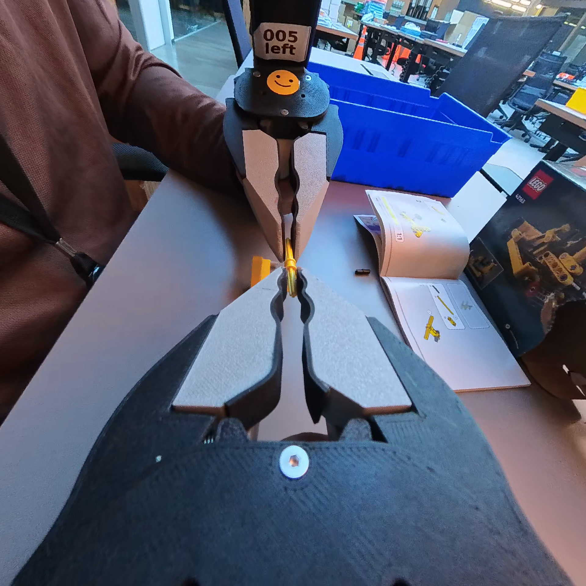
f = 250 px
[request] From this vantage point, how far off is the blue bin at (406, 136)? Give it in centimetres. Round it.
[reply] 33 cm
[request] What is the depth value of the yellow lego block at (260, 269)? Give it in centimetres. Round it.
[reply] 22 cm
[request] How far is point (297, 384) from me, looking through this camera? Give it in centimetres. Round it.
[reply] 18 cm
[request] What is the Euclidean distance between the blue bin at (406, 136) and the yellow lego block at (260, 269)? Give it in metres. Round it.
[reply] 0.29 m
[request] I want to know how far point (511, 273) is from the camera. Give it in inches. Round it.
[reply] 10 in
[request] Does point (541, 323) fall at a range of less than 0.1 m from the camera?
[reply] no
